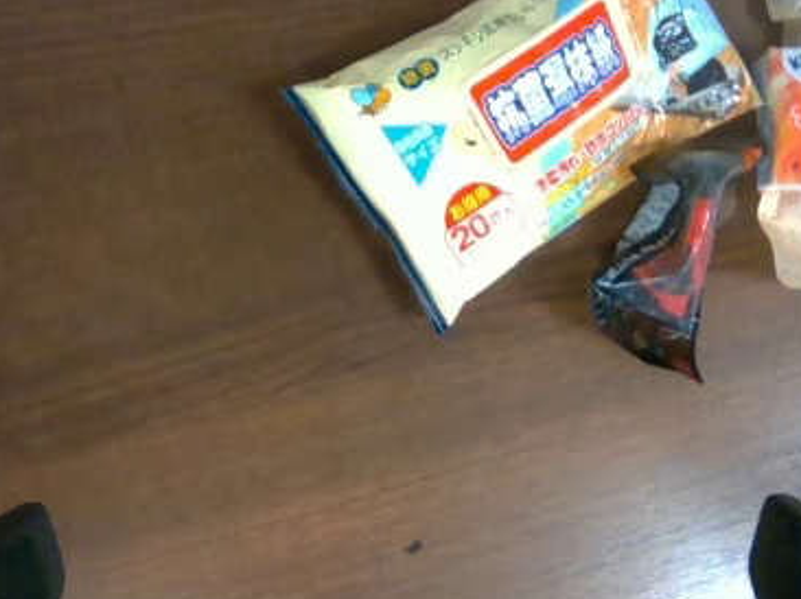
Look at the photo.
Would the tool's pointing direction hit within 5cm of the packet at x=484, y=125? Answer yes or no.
yes
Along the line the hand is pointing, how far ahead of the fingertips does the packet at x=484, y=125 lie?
26.5cm
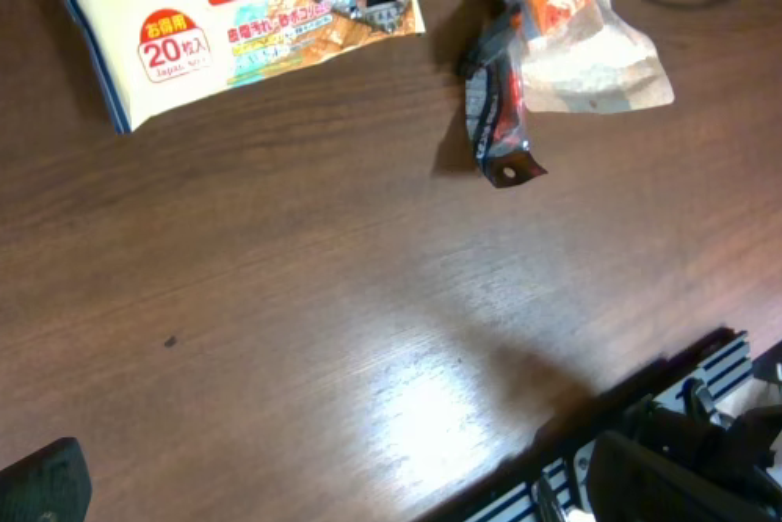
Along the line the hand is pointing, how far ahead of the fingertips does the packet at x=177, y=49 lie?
24.2cm
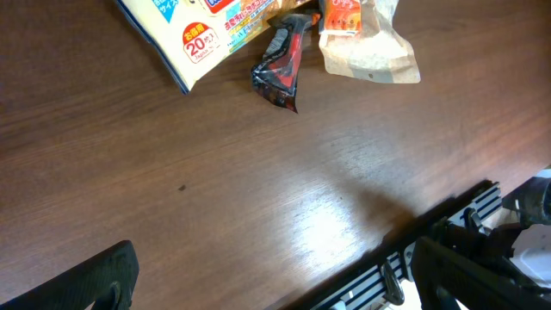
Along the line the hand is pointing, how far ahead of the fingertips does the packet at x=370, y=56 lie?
34.0cm
